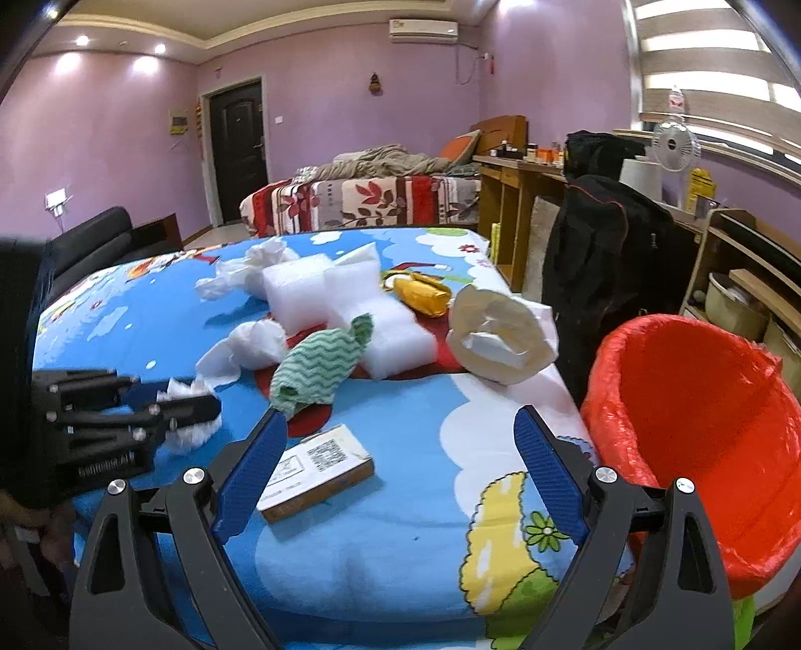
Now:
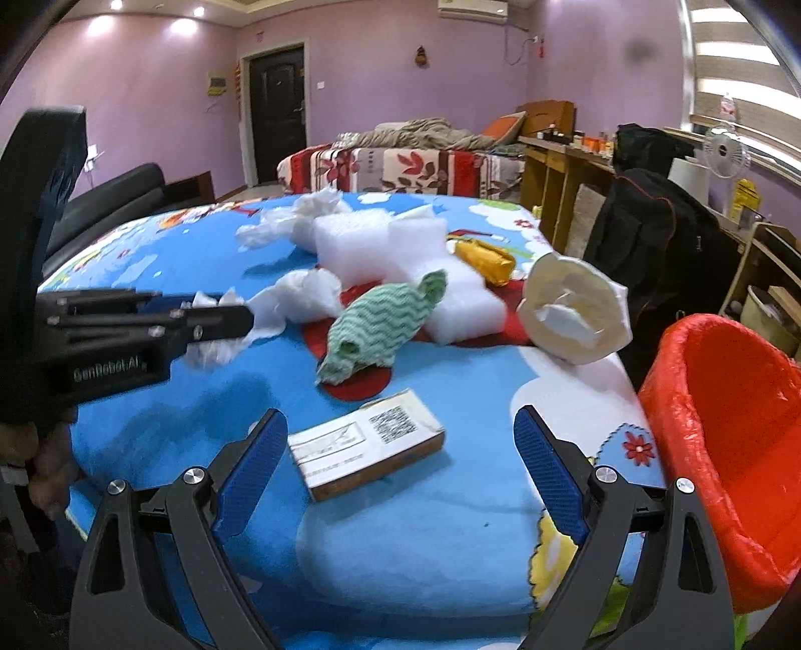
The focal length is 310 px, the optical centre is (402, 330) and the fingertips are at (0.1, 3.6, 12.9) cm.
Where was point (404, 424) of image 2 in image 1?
[336, 454]
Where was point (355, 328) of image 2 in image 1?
[292, 374]
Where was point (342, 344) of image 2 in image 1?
[281, 388]
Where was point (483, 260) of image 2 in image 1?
[417, 295]
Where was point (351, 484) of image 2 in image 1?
[295, 507]
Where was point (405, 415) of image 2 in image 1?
[337, 447]
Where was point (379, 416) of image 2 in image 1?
[316, 449]
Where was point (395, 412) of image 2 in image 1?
[328, 445]
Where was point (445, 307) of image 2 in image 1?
[375, 346]
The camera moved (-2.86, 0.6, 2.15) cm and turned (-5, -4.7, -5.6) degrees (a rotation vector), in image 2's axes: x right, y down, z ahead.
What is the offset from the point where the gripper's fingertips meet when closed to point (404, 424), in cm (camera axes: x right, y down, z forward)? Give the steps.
Same point in image 1: (336, 454)
Lens distortion: too large to triangulate
Depth by eye ≈ 13.7 cm
Right of the camera = (x − centre x) × depth / focal length = (404 − 402) × 13.7 / 310 = 0.1 cm
Down from the camera = (y − centre y) × depth / focal length = (424 − 330) × 13.7 / 310 = 4.2 cm
From the fingertips = (right, down, depth) − fingertips = (0.1, 4.2, 13.7) − (0.1, 3.6, 12.9) = (0.0, 0.6, 0.8) cm
Between the fingers? maybe
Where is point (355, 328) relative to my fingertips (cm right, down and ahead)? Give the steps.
Same point in image 1: (292, 374)
Lens distortion: too large to triangulate
Depth by eye ≈ 16.3 cm
Right of the camera = (x − centre x) × depth / focal length = (355 − 402) × 16.3 / 310 = -2.5 cm
Down from the camera = (y − centre y) × depth / focal length = (328 − 330) × 16.3 / 310 = -0.1 cm
From the fingertips = (right, down, depth) − fingertips = (-2.5, -0.1, 16.3) − (0.1, 3.6, 12.9) = (-2.6, -3.7, 3.4) cm
Between the fingers? no
